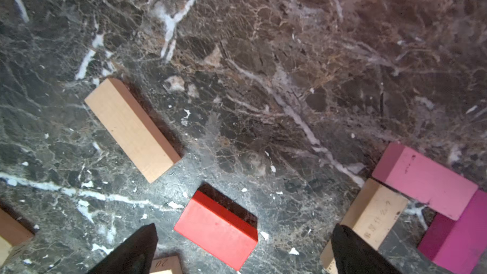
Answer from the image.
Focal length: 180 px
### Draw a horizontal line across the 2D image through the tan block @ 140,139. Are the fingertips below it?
Yes

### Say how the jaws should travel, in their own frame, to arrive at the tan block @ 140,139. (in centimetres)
Left 7.6 cm, up 2.3 cm and forward 5.3 cm

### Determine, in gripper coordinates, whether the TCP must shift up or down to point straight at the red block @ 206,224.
Down

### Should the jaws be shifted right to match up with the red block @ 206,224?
No

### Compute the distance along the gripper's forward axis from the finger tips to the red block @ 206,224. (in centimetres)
3.1 cm

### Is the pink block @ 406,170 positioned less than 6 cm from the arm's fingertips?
No

